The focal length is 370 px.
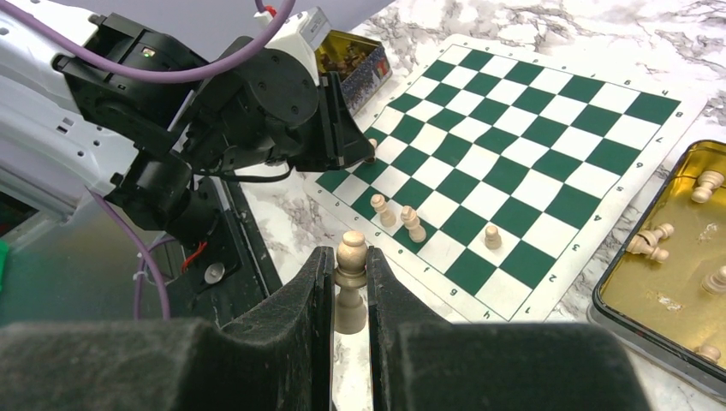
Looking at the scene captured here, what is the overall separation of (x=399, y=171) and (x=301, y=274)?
363 mm

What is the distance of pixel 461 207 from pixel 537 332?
0.382 meters

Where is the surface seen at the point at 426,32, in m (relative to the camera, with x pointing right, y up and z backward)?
(0.099, 0.281, -0.596)

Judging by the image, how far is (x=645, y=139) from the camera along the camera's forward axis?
1.215 feet

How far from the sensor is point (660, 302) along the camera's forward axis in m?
0.293

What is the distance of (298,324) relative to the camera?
0.074 metres

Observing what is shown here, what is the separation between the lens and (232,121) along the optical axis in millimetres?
275

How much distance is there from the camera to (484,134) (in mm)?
442

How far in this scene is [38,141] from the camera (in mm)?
350

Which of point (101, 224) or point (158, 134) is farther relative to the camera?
point (101, 224)

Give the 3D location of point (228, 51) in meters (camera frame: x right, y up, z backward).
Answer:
(-0.091, 0.103, -0.245)

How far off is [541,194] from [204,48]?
593mm

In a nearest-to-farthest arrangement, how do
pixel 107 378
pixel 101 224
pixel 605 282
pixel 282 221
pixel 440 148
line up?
pixel 107 378 < pixel 605 282 < pixel 440 148 < pixel 282 221 < pixel 101 224

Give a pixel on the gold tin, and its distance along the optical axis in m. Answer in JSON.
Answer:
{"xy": [651, 300], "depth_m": 0.296}

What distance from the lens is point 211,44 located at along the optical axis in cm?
64.4

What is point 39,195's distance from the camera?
0.634 meters

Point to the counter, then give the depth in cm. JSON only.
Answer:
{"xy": [549, 35], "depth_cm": 49.7}

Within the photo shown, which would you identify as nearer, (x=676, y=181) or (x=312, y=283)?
(x=312, y=283)

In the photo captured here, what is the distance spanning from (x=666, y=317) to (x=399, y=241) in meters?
0.238
